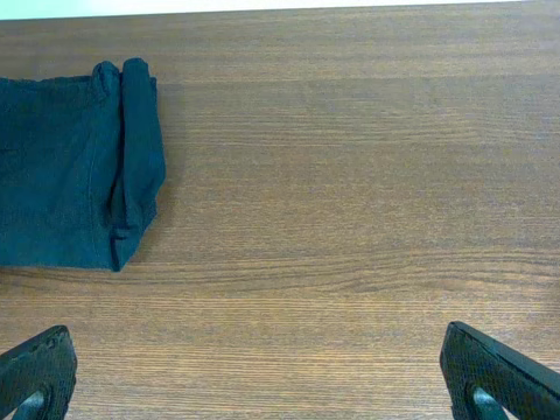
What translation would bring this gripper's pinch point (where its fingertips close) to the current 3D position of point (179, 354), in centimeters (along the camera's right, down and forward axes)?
(-8.5, 9.5, 23.9)

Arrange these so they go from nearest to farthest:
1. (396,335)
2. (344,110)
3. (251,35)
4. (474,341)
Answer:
(474,341) < (396,335) < (344,110) < (251,35)

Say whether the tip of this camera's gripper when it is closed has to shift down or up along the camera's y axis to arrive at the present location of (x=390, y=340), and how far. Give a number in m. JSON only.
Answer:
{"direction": "down", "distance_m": 0.082}

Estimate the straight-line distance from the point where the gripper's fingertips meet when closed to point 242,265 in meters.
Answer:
0.281

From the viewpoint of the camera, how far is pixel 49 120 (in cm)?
42.2

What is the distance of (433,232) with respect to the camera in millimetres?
389

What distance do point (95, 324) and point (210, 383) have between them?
0.123 metres

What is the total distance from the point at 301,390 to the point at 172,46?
0.467 m

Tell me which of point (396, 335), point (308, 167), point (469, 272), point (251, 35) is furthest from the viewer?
point (251, 35)

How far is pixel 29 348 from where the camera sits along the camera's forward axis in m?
0.076

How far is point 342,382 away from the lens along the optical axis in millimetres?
323

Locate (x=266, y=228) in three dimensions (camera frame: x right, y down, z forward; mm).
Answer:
(-14, 19, 393)

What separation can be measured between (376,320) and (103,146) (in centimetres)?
31.8

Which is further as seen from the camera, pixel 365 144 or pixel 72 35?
pixel 72 35

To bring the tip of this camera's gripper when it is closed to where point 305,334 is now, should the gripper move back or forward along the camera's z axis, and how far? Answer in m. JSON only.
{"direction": "forward", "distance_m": 0.247}

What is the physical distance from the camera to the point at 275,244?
38.4cm

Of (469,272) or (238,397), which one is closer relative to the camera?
(238,397)

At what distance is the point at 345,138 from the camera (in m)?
0.446

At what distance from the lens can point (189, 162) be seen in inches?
17.01

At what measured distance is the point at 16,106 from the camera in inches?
17.09

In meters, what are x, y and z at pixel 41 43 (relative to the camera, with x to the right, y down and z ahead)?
(-0.349, -0.243, 0.533)

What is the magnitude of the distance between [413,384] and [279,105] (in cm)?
33.4

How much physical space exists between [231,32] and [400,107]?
26.1 centimetres

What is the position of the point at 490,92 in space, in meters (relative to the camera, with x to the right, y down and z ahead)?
(0.260, -0.145, 0.478)

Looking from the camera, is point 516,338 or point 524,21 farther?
point 524,21

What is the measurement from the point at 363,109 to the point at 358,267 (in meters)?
0.204

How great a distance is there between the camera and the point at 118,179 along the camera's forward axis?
37.7cm
